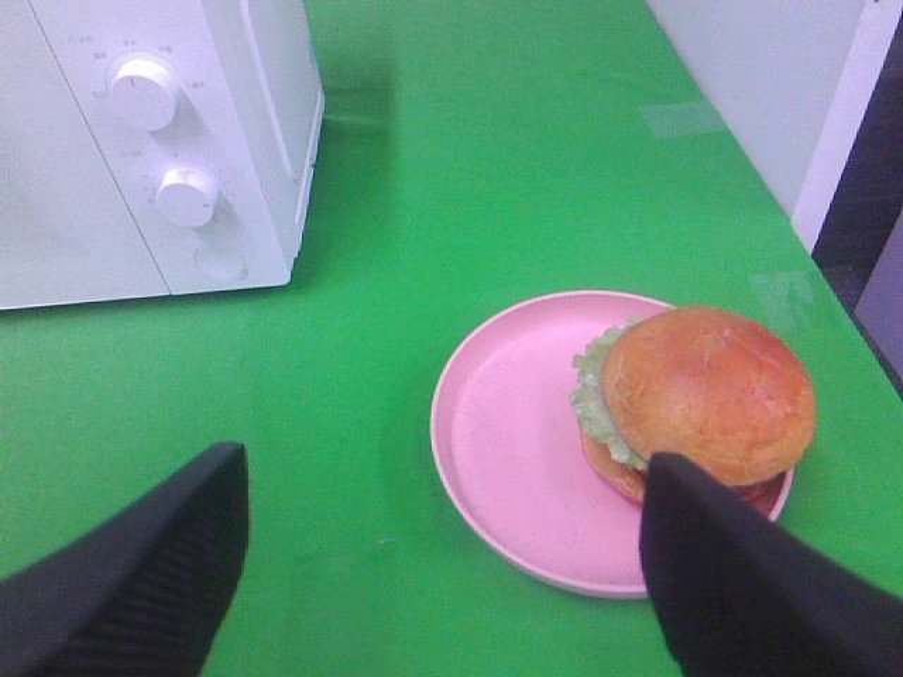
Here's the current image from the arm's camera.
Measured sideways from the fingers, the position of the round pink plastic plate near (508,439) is 4.1cm to the right.
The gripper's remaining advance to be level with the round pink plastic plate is 27.9cm.
